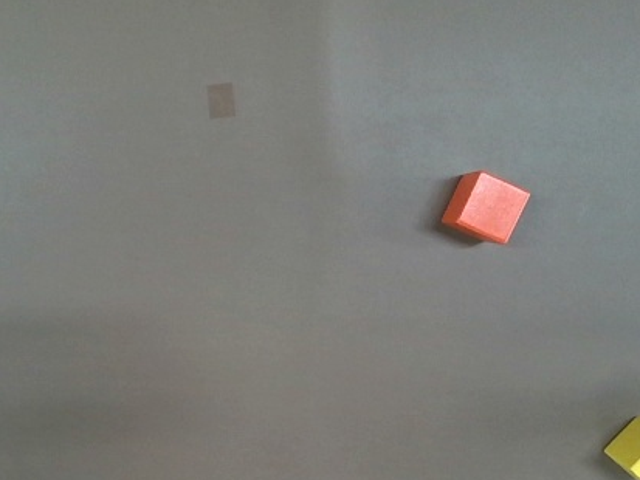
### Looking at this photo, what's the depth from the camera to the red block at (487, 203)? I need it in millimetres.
I'd estimate 520 millimetres.

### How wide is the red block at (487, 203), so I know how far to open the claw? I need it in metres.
Probably around 0.060 metres.

